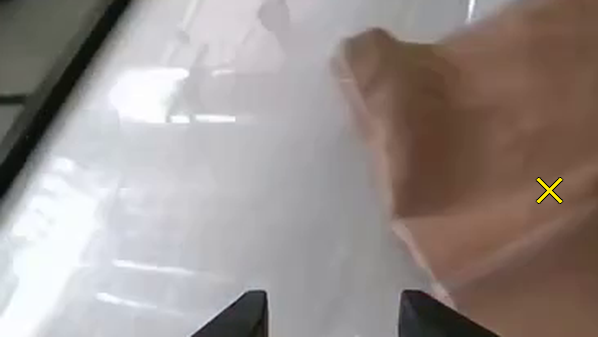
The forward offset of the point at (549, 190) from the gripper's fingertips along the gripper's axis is twelve centimetres.
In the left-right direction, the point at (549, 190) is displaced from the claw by ten centimetres right.
